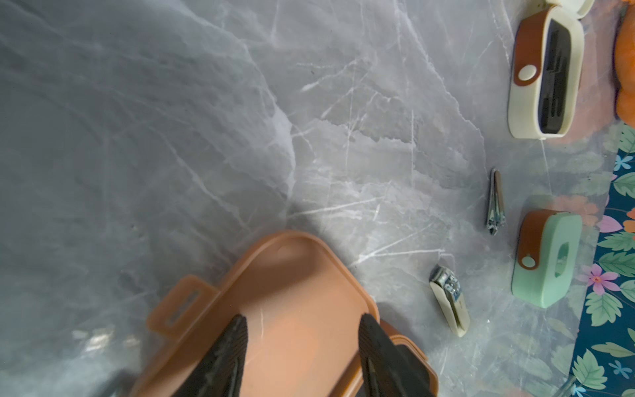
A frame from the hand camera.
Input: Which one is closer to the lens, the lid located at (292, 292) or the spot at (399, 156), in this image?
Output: the lid located at (292, 292)
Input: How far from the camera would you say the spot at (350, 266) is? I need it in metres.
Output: around 0.145 metres
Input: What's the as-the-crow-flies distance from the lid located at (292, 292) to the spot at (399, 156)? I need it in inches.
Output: around 4.3 inches
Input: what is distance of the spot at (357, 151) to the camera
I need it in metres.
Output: around 0.135 metres
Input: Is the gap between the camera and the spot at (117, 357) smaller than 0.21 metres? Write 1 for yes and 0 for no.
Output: 1
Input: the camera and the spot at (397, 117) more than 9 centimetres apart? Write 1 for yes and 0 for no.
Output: 1
